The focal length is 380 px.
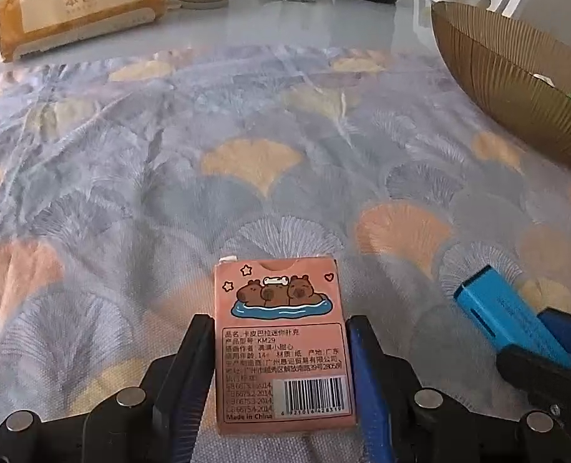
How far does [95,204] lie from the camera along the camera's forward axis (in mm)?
176

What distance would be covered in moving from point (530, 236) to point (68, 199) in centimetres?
26.1

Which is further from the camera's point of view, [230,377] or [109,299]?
[109,299]

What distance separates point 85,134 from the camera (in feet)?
0.700

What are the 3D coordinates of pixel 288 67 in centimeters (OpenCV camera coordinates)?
(0.3, -13.8, 30.2)

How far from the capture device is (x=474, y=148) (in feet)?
0.835

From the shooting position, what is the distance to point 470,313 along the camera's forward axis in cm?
15.2

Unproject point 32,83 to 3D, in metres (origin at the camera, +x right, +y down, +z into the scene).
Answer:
(-0.214, -0.125, 0.256)

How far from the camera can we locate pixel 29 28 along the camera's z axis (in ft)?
0.928

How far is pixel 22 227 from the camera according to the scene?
0.159 m

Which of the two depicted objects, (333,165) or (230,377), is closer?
(230,377)

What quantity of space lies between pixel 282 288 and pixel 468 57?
0.763ft

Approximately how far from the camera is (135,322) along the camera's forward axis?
0.138 metres

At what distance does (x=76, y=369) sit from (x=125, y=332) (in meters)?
0.025

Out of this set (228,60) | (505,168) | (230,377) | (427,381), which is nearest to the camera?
(230,377)

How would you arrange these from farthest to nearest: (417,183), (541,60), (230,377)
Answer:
(541,60), (417,183), (230,377)

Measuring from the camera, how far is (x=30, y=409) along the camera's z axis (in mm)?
104

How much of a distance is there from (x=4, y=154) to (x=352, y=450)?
0.250 meters

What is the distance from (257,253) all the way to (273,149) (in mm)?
78

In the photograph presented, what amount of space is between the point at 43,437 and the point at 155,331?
0.075 metres

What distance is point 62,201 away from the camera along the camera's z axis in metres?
0.174

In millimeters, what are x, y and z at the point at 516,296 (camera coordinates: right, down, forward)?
(104, 29, 149)

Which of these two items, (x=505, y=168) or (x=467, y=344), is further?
(x=505, y=168)
